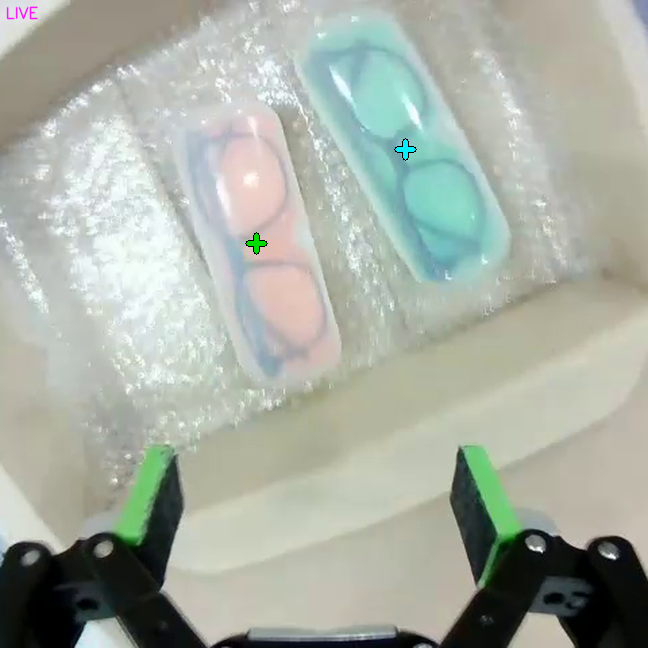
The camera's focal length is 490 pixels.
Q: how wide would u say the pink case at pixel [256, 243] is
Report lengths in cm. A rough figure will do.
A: Something like 7 cm.
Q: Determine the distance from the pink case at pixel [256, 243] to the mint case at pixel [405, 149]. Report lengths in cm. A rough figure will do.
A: They're about 10 cm apart.
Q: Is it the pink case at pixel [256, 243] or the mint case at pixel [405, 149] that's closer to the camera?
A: The mint case.
